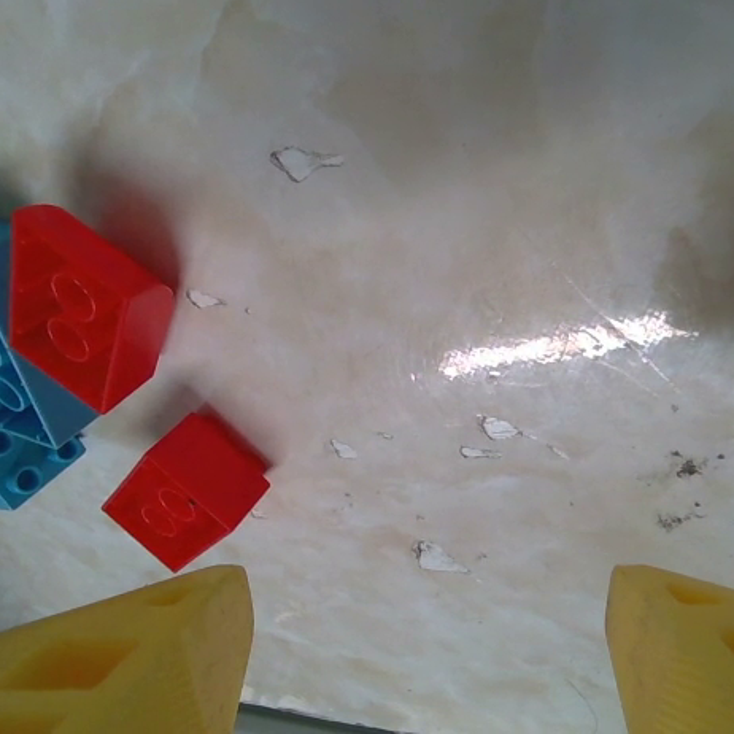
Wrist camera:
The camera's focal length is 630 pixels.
In the pointing direction, the distance still to close between the jaws and the red brick is 6.9 cm.
The side of the gripper that the red brick is on is the left.
